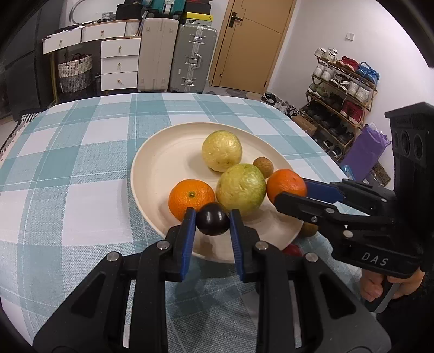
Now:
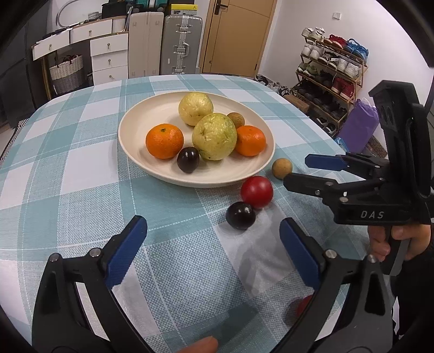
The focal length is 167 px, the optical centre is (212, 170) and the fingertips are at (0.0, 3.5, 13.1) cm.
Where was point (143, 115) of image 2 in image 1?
[159, 151]
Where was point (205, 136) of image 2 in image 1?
[235, 194]
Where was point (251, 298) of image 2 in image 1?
out of view
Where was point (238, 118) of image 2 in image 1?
[267, 166]
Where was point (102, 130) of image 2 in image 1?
[107, 162]
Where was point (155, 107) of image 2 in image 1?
[171, 141]
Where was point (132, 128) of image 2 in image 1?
[146, 170]
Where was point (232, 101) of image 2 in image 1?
[258, 139]
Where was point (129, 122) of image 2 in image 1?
[143, 160]
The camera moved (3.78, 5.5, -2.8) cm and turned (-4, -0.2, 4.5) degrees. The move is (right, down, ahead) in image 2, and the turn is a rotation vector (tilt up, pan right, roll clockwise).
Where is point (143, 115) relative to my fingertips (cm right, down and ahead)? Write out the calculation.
Same point in image 1: (159, 151)
Lens distortion: too large to triangulate
Depth by eye ≈ 25.5 cm
Right of the camera ≈ -11.6 cm
Down from the camera ≈ -9.2 cm
From the fingertips = (right, down, depth) − fingertips = (-11.6, -9.2, 25.5) − (0.0, 3.5, 13.1) = (-11.6, -12.7, 12.4) cm
Between the fingers? no
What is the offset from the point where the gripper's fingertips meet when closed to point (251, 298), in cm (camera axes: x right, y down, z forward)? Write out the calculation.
Same point in image 1: out of view, so can't triangulate
Depth by eye ≈ 11.6 cm
Right of the camera ≈ 3.6 cm
Down from the camera ≈ 11.8 cm
From the fingertips = (right, down, depth) − fingertips = (3.6, 11.8, 11.6) − (0.0, 3.5, 13.1) = (3.6, 8.3, -1.5) cm
Between the fingers? no
